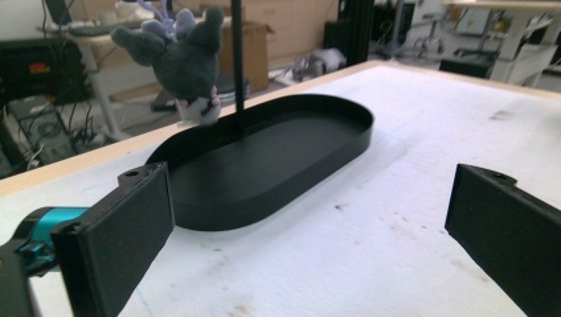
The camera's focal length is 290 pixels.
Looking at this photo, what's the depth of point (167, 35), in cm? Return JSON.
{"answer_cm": 29.1}
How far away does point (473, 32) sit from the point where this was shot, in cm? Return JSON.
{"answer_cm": 330.0}
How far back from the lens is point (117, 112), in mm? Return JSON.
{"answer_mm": 1974}
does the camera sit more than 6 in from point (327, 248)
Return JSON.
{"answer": true}
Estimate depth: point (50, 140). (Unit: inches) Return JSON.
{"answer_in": 51.1}
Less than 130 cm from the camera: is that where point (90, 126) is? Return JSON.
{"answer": false}
